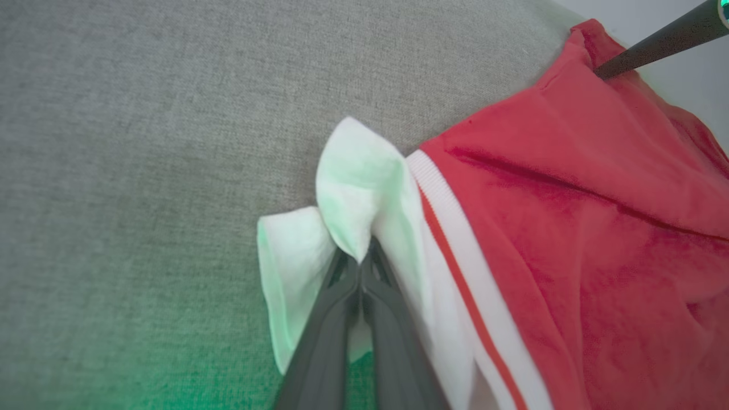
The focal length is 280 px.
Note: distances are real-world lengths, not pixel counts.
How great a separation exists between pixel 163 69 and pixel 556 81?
199mm

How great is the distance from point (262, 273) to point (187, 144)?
0.051 metres

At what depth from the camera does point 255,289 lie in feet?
0.281

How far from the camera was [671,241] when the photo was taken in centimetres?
13.9

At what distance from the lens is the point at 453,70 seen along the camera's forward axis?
0.141m

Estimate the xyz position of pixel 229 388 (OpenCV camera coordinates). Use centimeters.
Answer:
(-3.7, 5.4, 7.7)

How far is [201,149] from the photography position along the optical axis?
9.4cm

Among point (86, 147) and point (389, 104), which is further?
point (389, 104)

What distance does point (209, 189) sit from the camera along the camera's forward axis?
0.091 m

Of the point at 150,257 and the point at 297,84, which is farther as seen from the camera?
the point at 297,84

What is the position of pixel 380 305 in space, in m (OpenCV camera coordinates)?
(0.005, 0.027, 0.069)

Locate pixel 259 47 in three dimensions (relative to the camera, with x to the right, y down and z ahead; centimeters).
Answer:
(-4.2, -6.2, 11.4)

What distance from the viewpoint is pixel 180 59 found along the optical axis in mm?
103

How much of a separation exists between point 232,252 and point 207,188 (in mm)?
23

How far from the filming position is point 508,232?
112 mm

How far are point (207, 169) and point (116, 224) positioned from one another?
0.030m

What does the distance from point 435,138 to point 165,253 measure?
0.345ft

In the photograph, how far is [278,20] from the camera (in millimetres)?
123

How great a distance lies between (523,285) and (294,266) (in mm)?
82

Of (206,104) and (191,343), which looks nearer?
(191,343)

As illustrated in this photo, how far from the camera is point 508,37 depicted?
168mm

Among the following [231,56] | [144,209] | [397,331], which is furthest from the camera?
[231,56]

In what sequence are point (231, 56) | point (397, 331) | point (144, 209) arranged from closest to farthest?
point (397, 331)
point (144, 209)
point (231, 56)
